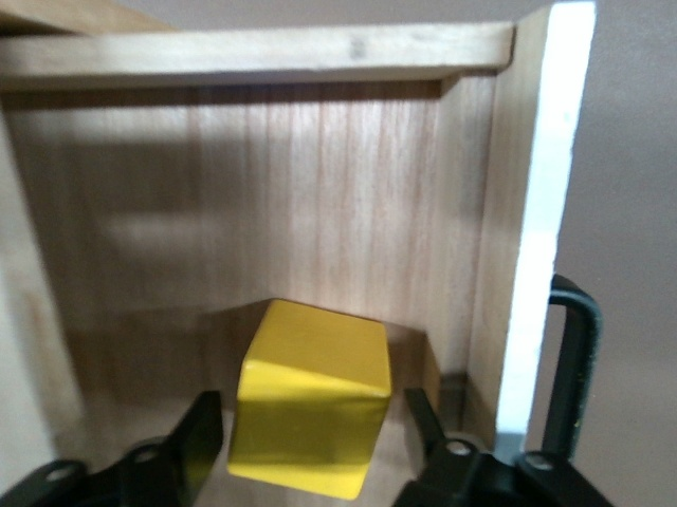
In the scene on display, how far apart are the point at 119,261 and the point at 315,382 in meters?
0.10

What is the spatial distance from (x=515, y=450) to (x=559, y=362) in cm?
5.1

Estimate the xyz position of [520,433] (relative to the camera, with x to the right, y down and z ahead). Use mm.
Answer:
(51, 51, 116)

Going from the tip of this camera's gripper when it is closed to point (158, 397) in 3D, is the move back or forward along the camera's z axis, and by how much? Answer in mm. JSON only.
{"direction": "forward", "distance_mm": 22}

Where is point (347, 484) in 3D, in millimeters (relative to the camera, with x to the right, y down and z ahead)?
(2, 80, 141)

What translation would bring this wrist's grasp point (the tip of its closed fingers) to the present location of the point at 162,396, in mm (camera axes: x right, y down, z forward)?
(-71, 5, 22)

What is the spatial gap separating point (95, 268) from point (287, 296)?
79mm

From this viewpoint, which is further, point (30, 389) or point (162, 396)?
point (162, 396)

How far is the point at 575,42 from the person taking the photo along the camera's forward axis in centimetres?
8.1

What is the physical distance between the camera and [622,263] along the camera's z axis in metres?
0.28

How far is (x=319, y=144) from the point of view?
0.15 m

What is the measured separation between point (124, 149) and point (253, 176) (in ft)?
0.16

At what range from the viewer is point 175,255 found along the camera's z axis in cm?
16.3

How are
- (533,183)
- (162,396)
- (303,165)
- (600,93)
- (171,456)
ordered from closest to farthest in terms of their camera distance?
(533,183) < (171,456) < (303,165) < (162,396) < (600,93)

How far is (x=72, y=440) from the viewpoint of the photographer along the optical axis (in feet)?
0.43

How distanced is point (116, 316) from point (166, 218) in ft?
0.17

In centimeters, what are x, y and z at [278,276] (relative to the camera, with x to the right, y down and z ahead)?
(-2.5, 0.8, 16.4)

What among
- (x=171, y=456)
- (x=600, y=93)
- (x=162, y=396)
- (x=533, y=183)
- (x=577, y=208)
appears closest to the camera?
(x=533, y=183)

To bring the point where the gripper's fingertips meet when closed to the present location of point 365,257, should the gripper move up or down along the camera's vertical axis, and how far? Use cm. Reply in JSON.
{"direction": "up", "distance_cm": 5.9}

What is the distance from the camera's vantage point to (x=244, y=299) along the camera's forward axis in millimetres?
168

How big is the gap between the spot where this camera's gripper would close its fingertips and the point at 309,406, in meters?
0.03

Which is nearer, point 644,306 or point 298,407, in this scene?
point 298,407

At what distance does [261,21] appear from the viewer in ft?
0.84

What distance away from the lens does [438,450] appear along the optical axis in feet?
0.36

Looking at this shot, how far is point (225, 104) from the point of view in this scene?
0.466 feet

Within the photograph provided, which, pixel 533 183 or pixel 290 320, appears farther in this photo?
pixel 290 320

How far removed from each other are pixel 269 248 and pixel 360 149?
2.04 inches
